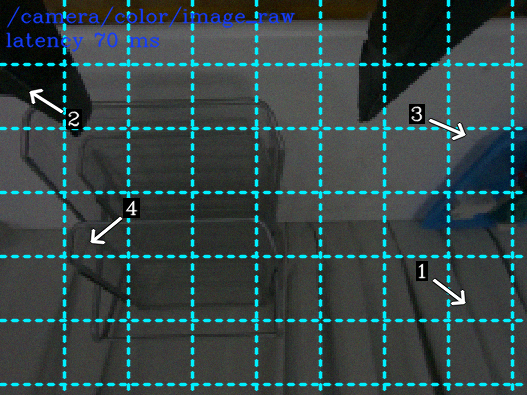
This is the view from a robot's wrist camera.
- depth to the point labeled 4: 449mm.
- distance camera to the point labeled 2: 79mm.
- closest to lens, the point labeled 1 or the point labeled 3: The point labeled 3.
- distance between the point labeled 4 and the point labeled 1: 675mm.
